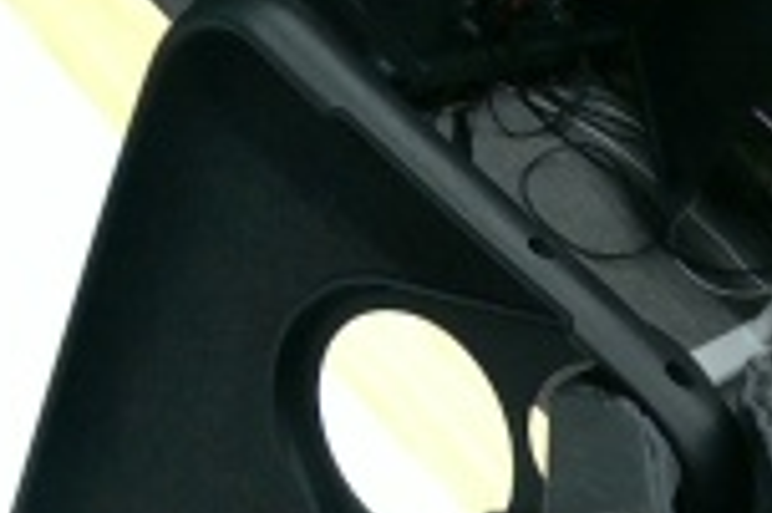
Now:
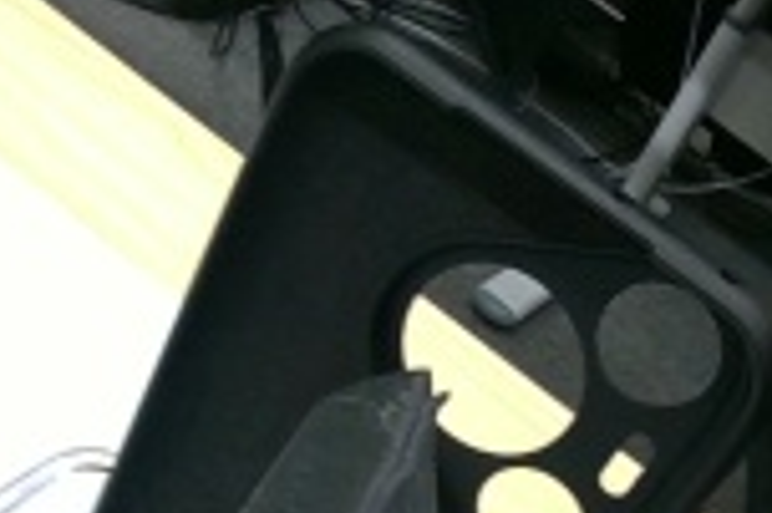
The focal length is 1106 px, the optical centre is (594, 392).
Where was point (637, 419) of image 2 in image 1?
moved
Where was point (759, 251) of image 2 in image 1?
out of view
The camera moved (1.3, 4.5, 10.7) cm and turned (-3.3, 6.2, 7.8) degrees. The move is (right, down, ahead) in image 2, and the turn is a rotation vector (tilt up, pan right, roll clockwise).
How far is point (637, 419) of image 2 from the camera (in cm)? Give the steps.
In image 1: it moved, so can't triangulate
Depth ≈ 14.7 cm
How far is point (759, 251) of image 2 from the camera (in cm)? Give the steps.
In image 1: out of view, so can't triangulate
Depth ≈ 188.1 cm
